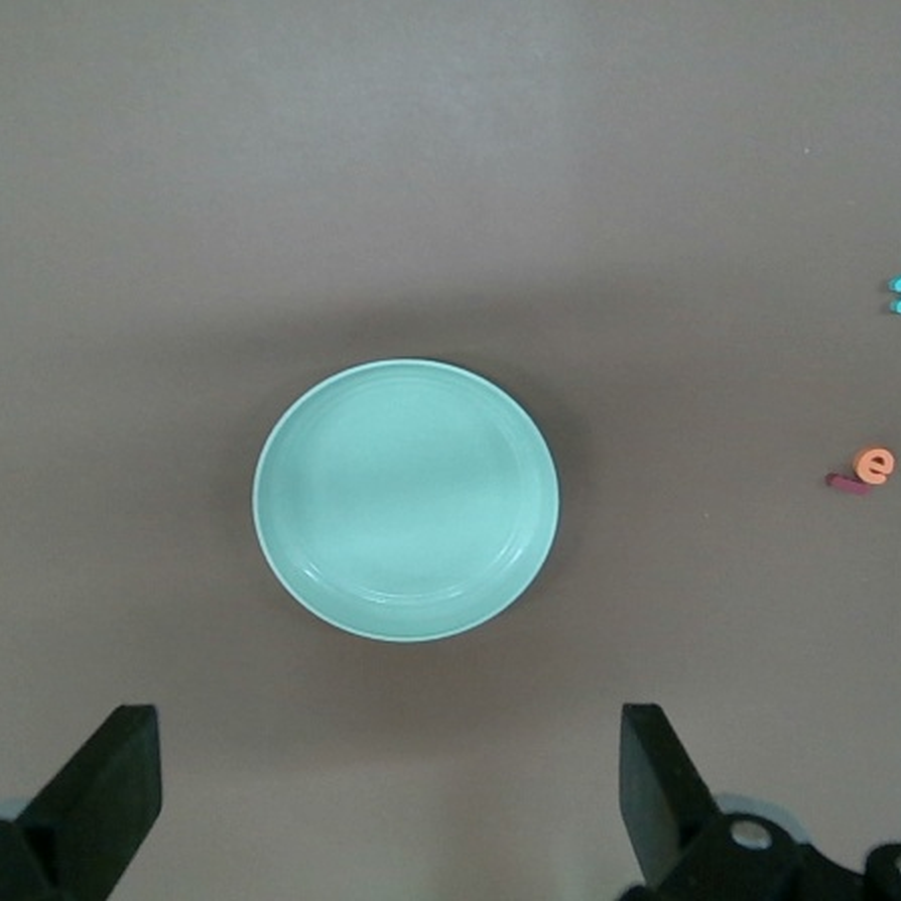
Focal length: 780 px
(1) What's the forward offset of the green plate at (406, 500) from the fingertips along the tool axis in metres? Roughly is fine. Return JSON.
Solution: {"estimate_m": 0.36}
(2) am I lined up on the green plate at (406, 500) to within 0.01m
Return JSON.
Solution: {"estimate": false}
